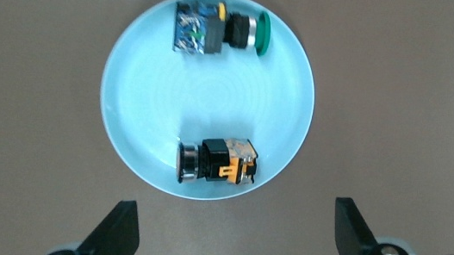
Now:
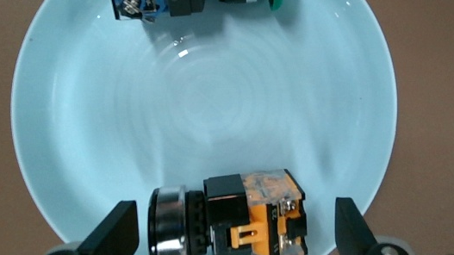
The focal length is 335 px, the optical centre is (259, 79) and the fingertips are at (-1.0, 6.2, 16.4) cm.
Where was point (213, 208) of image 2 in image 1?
[212, 156]
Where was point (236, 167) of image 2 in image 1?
[220, 134]
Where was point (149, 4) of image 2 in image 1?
[192, 45]
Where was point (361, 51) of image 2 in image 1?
[299, 82]
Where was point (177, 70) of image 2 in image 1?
[196, 77]
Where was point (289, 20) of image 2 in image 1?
[265, 58]
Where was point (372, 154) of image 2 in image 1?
[295, 137]
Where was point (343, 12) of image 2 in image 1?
[294, 59]
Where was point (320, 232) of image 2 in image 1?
[261, 173]
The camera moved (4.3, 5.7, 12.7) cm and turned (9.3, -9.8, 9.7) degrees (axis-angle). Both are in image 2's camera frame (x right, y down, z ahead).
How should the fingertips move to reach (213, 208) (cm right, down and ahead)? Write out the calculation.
In image 1: (212, 156)
Lens distortion: small
Corrected for the turn = (212, 156) rotated by (-9.3, 9.8, -9.7) degrees = (288, 218)
Shift in x = 288 - 213 = 75 px
Pixels from centre = 288 - 259 = 29 px
Depth = (focal length * move right - pixels from centre * move ahead) / shift = (335 * 4.3 - 29 * 12.7) / 75 = (1440.5 - 368.3) / 75 = 1072.2 / 75 = 14.3 cm
Right of the camera = (x - centre x) * depth / focal length = (213 - 259) * 14.3 / 335 = -2.0 cm
Down from the camera = (y - centre y) * depth / focal length = (208 - 79) * 14.3 / 335 = 5.5 cm
From the fingertips = (right, down, depth) - fingertips = (-2.0, 5.5, 14.3) - (-1.0, 6.2, 16.4) = (-1.0, -0.7, -2.1) cm
Between the fingers? yes
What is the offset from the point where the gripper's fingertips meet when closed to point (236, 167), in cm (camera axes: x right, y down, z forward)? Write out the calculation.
In image 1: (220, 134)
Lens distortion: small
Corrected for the turn = (220, 134) rotated by (-9.3, 9.8, -9.7) degrees = (292, 193)
Shift in x = 292 - 236 = 56 px
Pixels from centre = 292 - 259 = 33 px
Depth = (focal length * move right - pixels from centre * move ahead) / shift = (335 * 4.3 - 33 * 12.7) / 56 = (1440.5 - 419.1) / 56 = 1021.4 / 56 = 18.2 cm
Right of the camera = (x - centre x) * depth / focal length = (236 - 259) * 18.2 / 335 = -1.2 cm
Down from the camera = (y - centre y) * depth / focal length = (167 - 79) * 18.2 / 335 = 4.8 cm
From the fingertips = (right, down, depth) - fingertips = (-1.2, 4.8, 18.2) - (-1.0, 6.2, 16.4) = (-0.2, -1.4, 1.8) cm
Between the fingers? no
